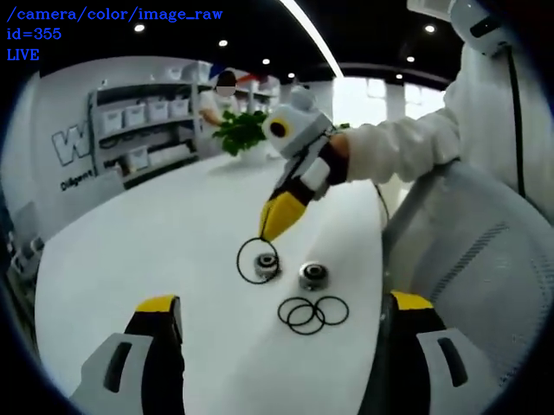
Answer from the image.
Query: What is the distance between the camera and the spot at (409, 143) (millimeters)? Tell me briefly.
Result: 209 millimetres, roughly.
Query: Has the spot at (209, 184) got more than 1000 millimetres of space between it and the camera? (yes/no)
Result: no
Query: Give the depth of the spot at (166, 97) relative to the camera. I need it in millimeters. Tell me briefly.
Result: 1926 millimetres or so.
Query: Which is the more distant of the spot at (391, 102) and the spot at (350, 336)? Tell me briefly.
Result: The spot at (391, 102).
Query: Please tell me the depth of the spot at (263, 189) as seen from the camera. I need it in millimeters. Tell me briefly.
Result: Close to 588 millimetres.
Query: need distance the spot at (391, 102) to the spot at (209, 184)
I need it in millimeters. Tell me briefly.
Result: About 5376 millimetres.
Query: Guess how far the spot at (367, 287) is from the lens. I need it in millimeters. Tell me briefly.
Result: Around 222 millimetres.
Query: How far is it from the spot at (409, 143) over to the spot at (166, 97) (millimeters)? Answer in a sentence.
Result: It's about 3003 millimetres.
